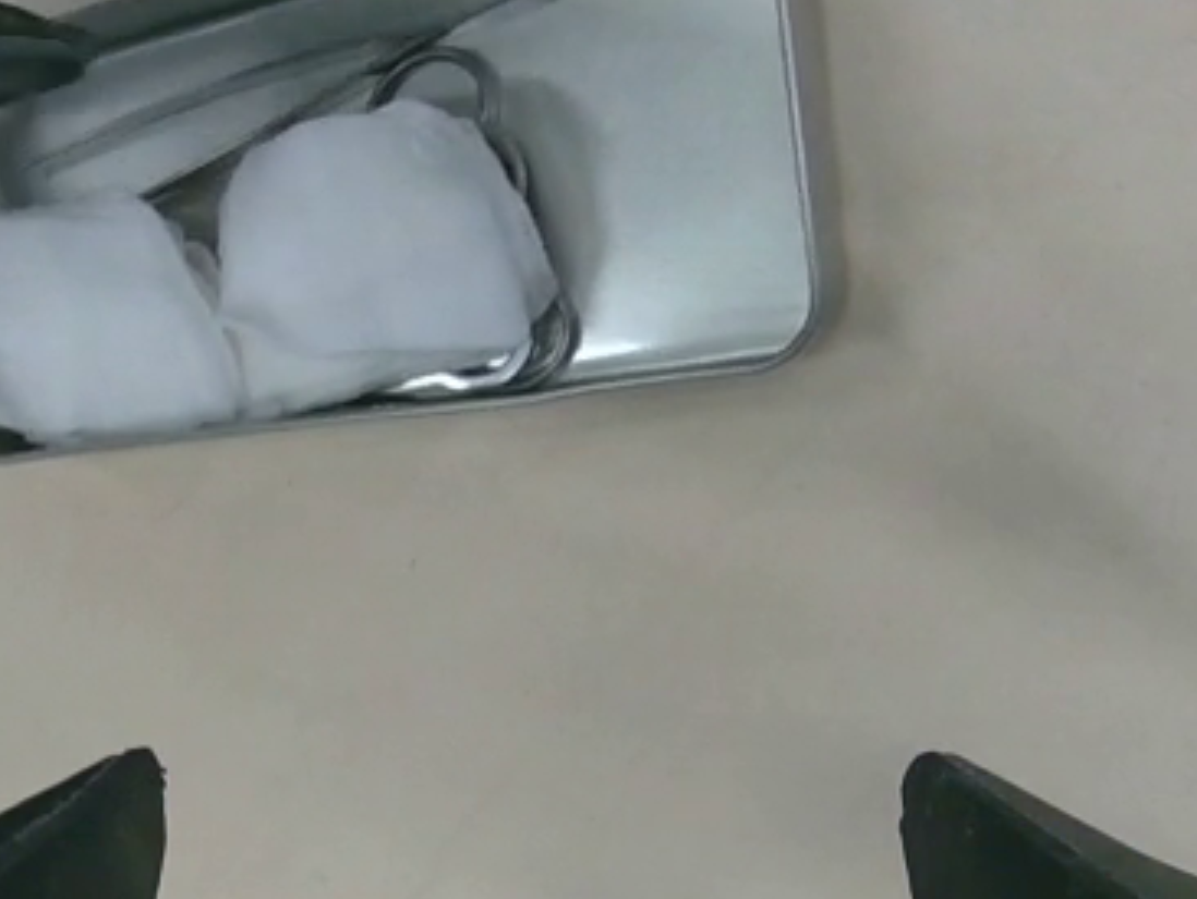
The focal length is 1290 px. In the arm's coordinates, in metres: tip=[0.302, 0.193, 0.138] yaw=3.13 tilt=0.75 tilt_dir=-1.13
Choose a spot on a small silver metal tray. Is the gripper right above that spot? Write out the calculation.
Small silver metal tray: pixel (659, 106)
Going straight down, the gripper lands at: (769, 600)
Gap right in the image ≈ -0.023 m
Gap up in the image ≈ 0.096 m
Image right, in the arm's axes = (cos(yaw), sin(yaw)) = (cos(3.13), sin(3.13)) = (-1.000, 0.012)
Image up, in the arm's axes = (-sin(yaw), cos(yaw)) = (-0.012, -1.000)
Move = gap right * image right + gap up * image up = -0.023 * (-1.000, 0.012) + 0.096 * (-0.012, -1.000) = (0.022, -0.096) m
New position = tip + move = (0.302, 0.193) + (0.022, -0.096) = (0.324, 0.097) m
Length of the move = sqrt(0.022^2 + (-0.096)^2) = 0.098 m
Lined up (within 0.02 m)? 0.098 >= 0.02, so no
